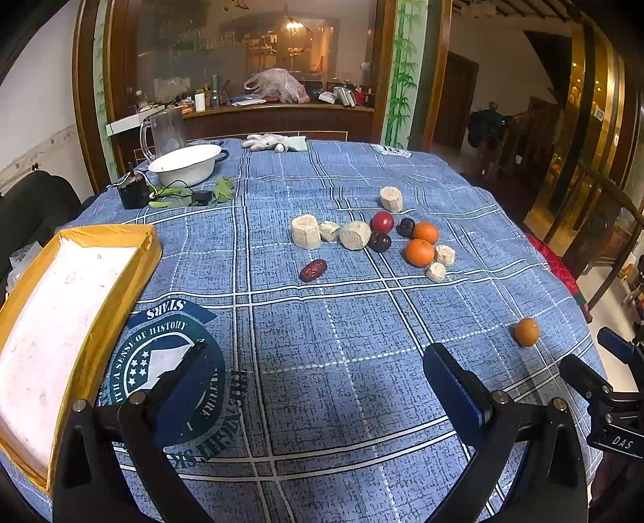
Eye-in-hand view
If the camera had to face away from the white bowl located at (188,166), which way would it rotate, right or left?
right
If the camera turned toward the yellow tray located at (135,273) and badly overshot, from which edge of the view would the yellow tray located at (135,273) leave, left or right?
right
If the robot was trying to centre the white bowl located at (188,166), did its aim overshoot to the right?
yes
